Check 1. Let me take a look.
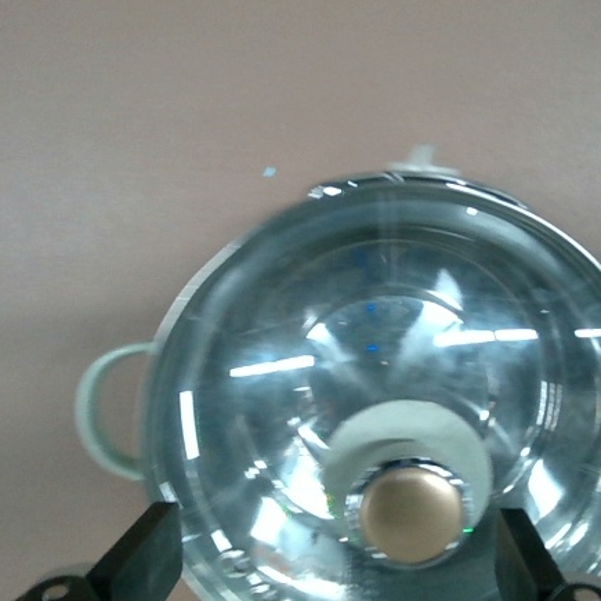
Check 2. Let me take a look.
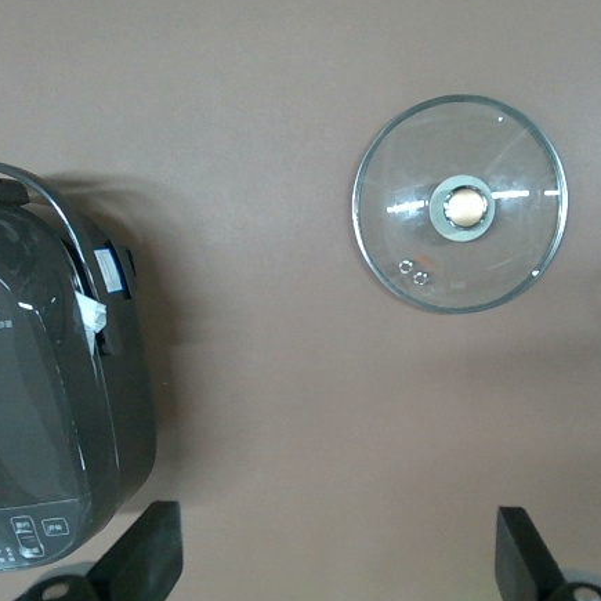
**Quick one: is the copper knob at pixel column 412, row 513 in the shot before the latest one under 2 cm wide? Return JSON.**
{"value": false}

